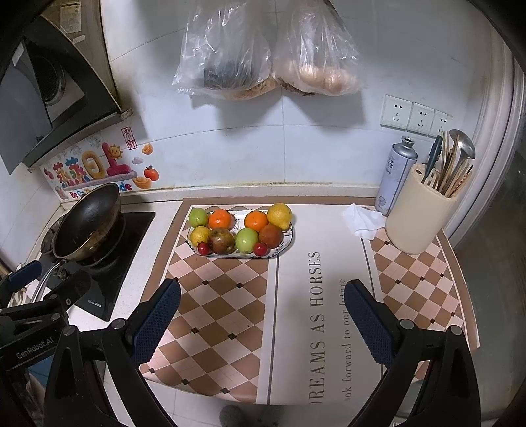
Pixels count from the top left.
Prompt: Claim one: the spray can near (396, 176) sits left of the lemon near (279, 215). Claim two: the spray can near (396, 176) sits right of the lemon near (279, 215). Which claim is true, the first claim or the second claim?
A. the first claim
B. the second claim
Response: B.

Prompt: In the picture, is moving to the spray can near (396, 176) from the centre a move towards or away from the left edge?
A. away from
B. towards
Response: A.

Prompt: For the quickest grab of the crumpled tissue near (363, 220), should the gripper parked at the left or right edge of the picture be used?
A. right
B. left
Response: A.

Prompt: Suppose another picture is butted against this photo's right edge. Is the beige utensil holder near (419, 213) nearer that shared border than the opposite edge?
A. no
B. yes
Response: B.

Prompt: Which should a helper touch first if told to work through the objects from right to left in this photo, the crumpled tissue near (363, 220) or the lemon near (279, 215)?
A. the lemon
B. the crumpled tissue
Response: B.

